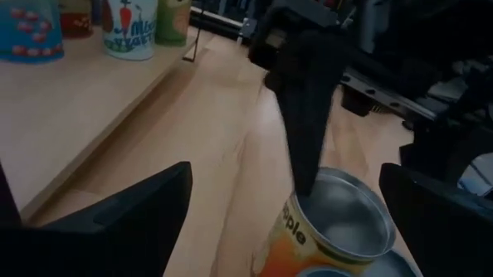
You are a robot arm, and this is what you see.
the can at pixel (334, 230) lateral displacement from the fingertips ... 3 centimeters to the right
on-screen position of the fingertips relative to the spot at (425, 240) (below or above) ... Above
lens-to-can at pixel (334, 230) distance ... 16 centimeters
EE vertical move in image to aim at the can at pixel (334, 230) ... Down
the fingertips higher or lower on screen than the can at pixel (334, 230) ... Higher
